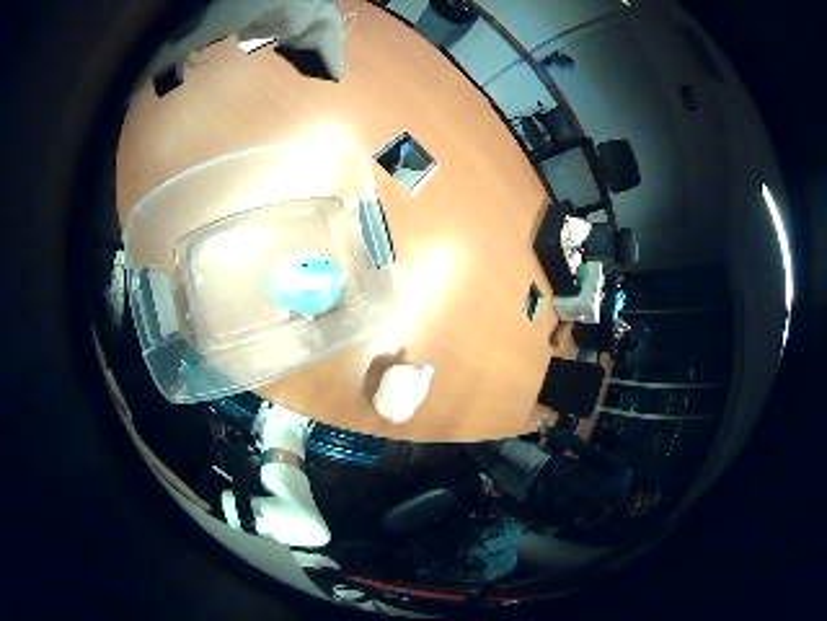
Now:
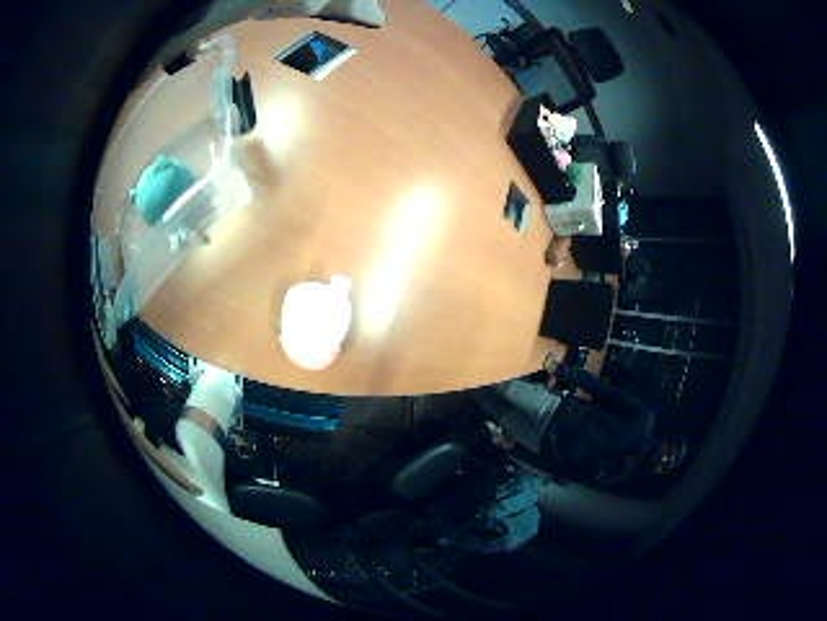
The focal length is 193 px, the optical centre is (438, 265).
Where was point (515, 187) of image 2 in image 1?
[534, 285]
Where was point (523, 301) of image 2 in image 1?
[528, 375]
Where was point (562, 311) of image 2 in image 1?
[558, 385]
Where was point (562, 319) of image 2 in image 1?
[557, 392]
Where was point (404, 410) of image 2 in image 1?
[398, 454]
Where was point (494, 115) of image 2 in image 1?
[527, 221]
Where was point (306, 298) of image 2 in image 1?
[401, 377]
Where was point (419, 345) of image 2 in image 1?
[452, 406]
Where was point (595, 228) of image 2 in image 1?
[593, 319]
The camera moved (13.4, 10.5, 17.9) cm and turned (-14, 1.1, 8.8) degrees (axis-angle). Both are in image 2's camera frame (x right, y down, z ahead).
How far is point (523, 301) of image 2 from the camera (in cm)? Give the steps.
In image 1: (528, 375)
Lens distortion: too large to triangulate
Estimated depth ≈ 70.5 cm
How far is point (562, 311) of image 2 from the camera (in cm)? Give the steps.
In image 1: (558, 385)
Lens distortion: too large to triangulate
Estimated depth ≈ 75.0 cm
